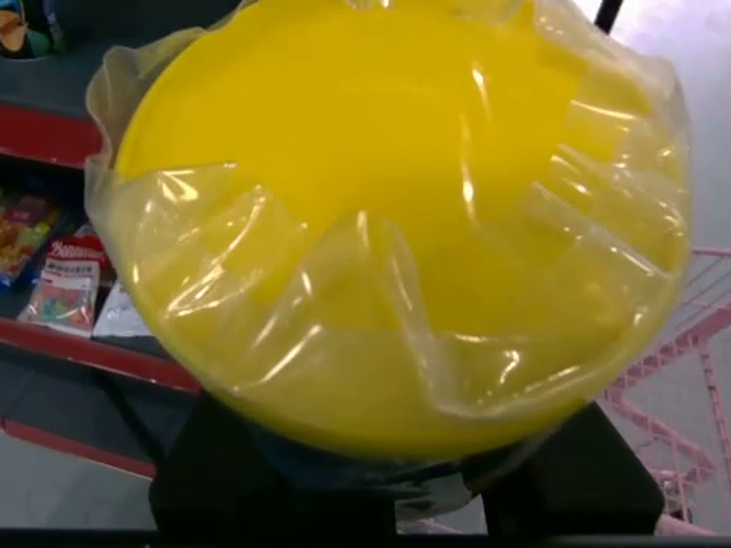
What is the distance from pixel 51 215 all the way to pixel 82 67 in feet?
1.664

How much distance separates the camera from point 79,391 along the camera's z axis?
109.1 cm

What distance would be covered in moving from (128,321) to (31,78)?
0.404 m

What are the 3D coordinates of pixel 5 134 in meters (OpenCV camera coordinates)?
(-0.315, -0.122, 0.415)

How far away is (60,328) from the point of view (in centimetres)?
74.0

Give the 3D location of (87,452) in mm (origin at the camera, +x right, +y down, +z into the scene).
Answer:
(-608, 392, 1049)

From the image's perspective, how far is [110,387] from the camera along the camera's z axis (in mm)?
1100

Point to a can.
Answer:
(381, 229)

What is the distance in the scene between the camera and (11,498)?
3.472ft

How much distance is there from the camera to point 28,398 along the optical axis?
3.544 feet

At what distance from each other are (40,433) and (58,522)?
19.5cm

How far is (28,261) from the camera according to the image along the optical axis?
0.791 m

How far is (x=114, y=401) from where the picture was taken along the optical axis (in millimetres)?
1081

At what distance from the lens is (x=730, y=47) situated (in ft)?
8.674

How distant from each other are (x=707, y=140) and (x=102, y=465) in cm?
243.3
